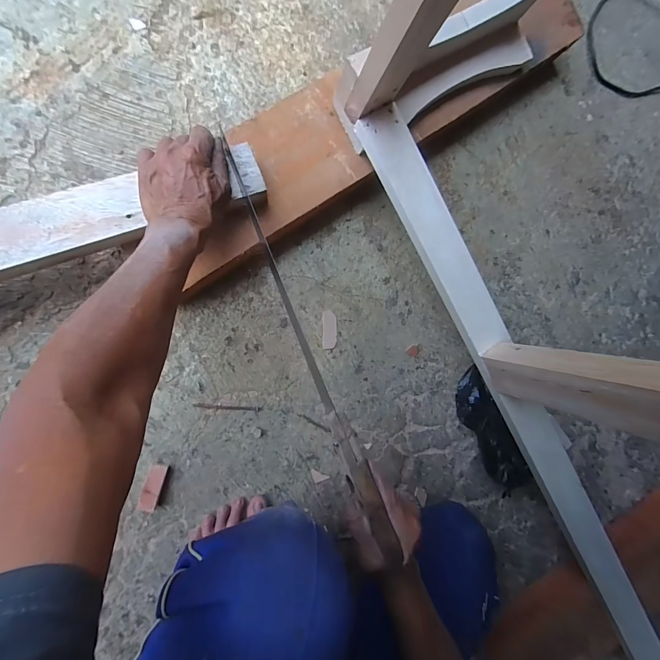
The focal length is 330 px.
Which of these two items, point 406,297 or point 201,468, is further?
point 406,297

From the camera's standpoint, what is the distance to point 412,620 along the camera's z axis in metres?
0.36

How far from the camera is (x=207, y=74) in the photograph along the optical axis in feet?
1.66

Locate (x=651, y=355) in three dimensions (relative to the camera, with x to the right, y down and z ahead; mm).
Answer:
(682, 53, 701)

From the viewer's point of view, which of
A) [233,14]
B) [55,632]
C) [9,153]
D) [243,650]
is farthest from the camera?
[233,14]

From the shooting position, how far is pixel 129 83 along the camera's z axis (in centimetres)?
48.3

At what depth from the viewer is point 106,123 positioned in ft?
1.56

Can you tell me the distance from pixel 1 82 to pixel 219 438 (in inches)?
22.74

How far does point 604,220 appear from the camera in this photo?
2.201 feet

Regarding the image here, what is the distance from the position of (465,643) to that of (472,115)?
786 millimetres

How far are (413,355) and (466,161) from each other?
36.6 centimetres

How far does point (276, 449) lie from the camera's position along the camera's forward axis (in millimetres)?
546

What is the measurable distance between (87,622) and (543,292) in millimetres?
752

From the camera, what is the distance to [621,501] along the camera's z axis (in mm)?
715

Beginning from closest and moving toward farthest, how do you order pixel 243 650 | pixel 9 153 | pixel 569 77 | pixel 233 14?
pixel 243 650, pixel 9 153, pixel 233 14, pixel 569 77

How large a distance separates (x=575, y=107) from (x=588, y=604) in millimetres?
950

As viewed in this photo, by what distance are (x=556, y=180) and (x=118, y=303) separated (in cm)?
75.6

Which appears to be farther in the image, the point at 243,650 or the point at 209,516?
the point at 209,516

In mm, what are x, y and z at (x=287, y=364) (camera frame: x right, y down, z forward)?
(-71, 57, 549)

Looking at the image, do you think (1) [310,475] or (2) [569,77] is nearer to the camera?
(1) [310,475]

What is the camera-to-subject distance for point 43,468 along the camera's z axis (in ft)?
0.61

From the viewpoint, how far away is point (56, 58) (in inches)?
18.12

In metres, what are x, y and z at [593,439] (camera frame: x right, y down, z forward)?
(0.545, 0.226, 0.685)
